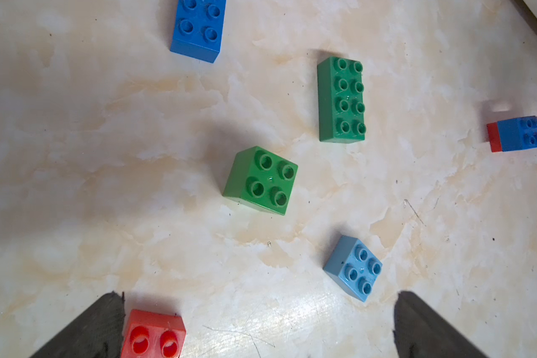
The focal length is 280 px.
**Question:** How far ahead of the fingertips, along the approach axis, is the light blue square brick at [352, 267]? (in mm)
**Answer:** Approx. 87 mm.

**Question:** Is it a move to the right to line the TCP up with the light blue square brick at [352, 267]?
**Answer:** Yep.

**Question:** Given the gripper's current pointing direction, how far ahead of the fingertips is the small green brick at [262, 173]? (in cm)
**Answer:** Approx. 8.4 cm.

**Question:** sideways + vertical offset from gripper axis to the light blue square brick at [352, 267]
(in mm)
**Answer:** Right 72 mm / down 76 mm.

